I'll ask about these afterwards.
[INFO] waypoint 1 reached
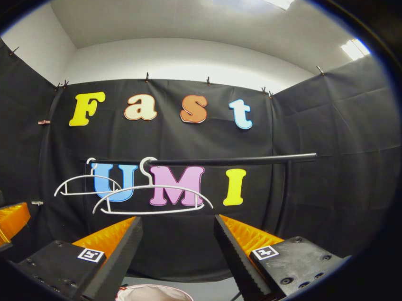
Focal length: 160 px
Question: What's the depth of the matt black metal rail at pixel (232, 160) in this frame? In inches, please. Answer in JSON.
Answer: {"answer_in": 13.1}

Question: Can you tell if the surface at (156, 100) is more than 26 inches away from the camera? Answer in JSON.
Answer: {"answer": true}

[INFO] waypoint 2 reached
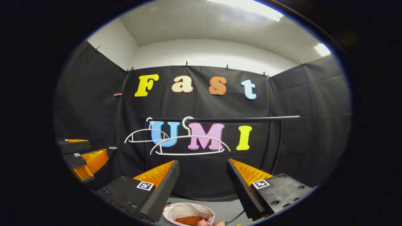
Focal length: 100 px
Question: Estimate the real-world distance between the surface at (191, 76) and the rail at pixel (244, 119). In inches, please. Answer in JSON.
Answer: {"answer_in": 37.4}

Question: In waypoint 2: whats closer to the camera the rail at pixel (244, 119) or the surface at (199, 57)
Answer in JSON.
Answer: {"answer": "rail at pixel (244, 119)"}

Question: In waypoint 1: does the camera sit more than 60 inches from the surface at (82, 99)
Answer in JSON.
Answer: {"answer": false}

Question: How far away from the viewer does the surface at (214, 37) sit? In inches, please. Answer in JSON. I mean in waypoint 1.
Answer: {"answer_in": 66.7}

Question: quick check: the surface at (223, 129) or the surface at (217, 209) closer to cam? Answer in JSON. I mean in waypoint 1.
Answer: {"answer": "surface at (217, 209)"}

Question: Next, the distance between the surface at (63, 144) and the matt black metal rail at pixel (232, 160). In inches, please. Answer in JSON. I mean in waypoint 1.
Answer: {"answer_in": 43.5}

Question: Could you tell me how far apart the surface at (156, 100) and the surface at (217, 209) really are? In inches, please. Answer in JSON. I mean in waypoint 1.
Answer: {"answer_in": 38.6}

